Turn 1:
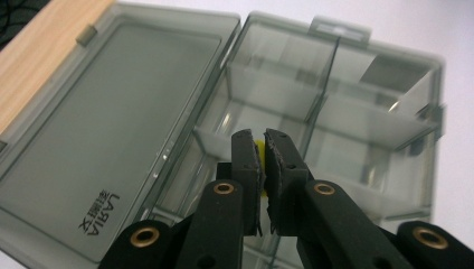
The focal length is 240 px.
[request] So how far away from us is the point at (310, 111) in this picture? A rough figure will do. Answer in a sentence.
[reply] It's 17 cm away.
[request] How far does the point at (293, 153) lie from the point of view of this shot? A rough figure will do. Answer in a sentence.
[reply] The camera is 9 cm from the point at (293, 153).
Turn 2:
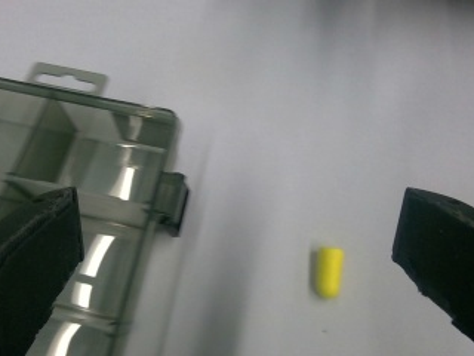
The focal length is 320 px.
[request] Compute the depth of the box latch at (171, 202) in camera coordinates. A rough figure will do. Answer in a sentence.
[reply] I'd estimate 15 cm.
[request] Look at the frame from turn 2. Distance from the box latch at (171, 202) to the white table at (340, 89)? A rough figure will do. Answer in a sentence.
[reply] It's about 15 cm.
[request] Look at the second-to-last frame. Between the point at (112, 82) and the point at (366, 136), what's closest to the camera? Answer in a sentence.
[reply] The point at (366, 136) is closer.
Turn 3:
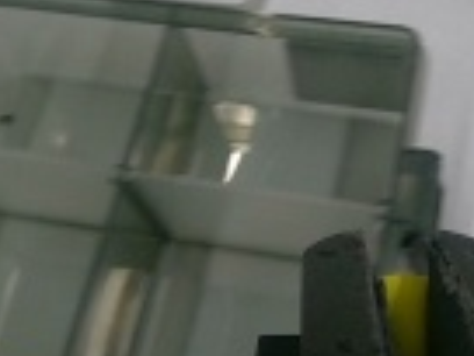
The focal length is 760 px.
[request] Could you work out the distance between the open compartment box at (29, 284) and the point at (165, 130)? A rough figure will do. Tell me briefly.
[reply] Somewhere around 6 cm.
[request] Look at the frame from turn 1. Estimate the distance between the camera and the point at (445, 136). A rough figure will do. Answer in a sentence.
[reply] That's 18 cm.
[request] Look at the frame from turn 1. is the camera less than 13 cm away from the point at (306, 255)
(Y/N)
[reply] Y.
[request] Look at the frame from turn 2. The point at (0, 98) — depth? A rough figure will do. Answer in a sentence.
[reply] It's about 16 cm away.
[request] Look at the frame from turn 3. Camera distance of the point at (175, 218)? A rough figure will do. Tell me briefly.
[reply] 20 cm from the camera.
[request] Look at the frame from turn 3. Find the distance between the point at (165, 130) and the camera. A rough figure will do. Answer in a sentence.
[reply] The camera is 21 cm from the point at (165, 130).
